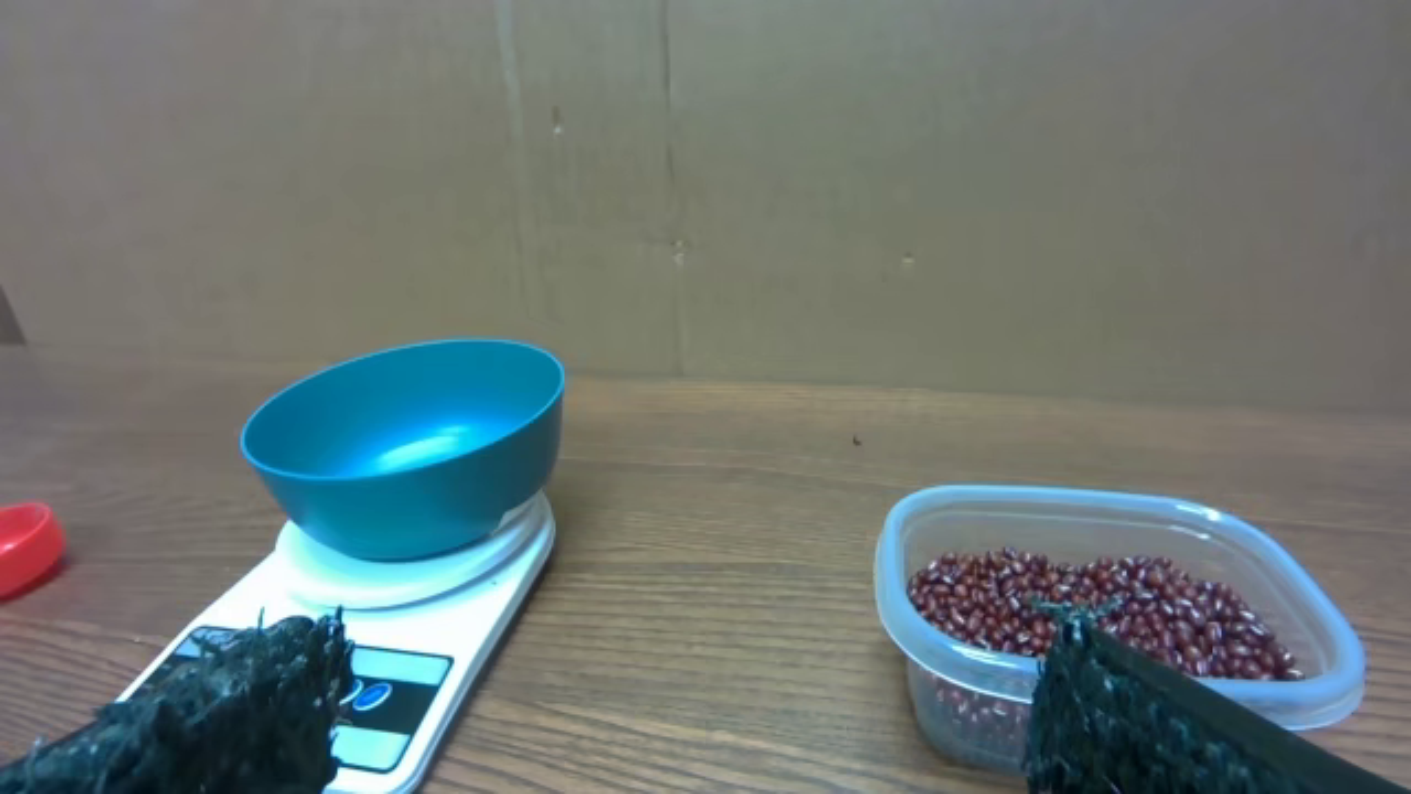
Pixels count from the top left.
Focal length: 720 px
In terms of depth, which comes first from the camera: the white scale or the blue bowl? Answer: The white scale is nearer the lens.
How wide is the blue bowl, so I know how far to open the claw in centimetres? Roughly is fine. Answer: About 14 centimetres.
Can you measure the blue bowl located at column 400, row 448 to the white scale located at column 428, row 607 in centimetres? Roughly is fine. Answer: About 13 centimetres, straight-line.
